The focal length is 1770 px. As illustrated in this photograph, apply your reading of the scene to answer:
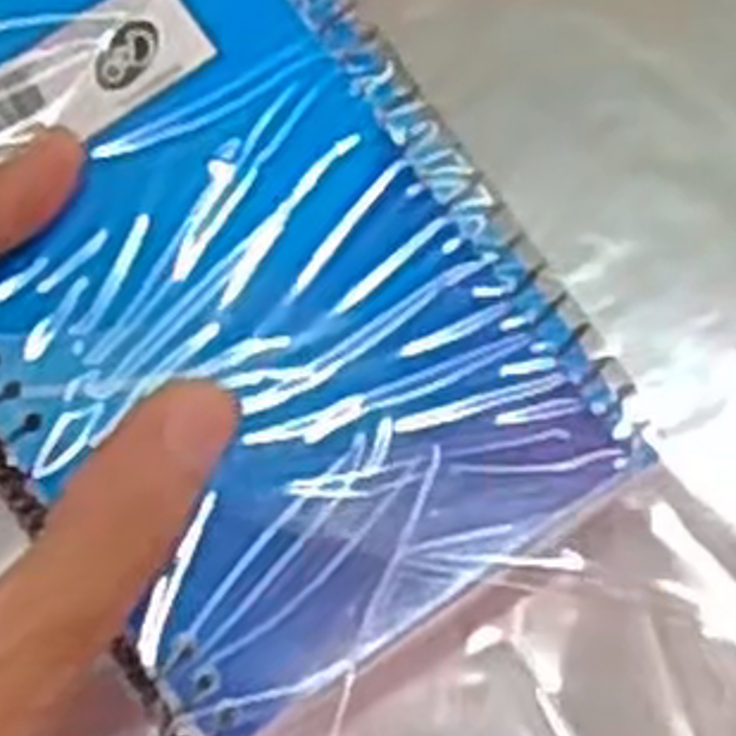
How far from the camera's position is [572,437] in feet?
0.948

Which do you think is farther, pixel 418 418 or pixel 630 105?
pixel 630 105

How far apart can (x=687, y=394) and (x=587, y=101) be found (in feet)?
0.206

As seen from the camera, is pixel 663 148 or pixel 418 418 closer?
pixel 418 418

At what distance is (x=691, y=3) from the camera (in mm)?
361

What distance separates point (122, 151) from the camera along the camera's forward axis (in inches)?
11.70

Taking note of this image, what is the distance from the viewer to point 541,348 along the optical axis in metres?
0.292

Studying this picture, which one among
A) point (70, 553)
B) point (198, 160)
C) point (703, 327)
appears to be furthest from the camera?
point (703, 327)

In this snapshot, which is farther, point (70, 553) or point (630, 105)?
point (630, 105)

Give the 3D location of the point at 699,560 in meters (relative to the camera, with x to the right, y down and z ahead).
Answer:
(0.063, 0.037, 0.337)

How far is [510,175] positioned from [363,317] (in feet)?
0.233

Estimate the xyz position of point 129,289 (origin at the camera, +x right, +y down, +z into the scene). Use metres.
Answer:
(-0.039, -0.013, 0.294)

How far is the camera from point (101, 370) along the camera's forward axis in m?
0.291

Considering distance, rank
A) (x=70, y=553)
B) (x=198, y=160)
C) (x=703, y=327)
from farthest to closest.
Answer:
(x=703, y=327) > (x=198, y=160) > (x=70, y=553)

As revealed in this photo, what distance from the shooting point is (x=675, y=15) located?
1.183 ft

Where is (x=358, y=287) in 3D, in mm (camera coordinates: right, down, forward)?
(-2, -13, 294)

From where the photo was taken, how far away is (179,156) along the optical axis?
0.298 m

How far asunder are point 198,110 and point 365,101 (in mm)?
28

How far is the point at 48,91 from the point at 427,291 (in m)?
0.073

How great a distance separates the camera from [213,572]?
0.282 meters

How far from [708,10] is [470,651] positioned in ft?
0.456

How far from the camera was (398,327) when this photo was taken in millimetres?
292
